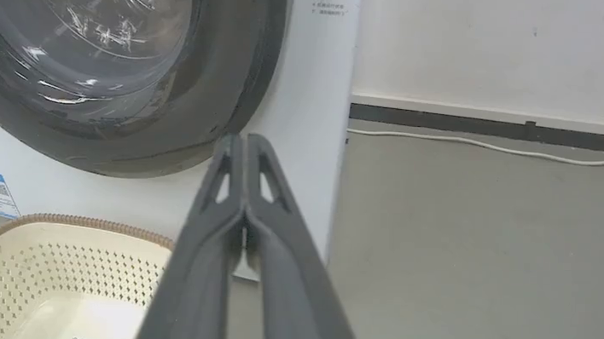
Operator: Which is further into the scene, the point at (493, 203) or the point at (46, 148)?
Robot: the point at (493, 203)
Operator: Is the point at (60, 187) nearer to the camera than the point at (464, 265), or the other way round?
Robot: the point at (60, 187)
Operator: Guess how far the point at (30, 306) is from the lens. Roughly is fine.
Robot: about 593 mm
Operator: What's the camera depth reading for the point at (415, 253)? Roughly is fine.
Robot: about 766 mm
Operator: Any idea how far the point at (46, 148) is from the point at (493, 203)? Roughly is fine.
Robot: about 795 mm
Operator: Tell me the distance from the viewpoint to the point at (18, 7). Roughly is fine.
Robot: about 460 mm
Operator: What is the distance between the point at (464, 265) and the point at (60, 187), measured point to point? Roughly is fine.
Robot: about 665 mm
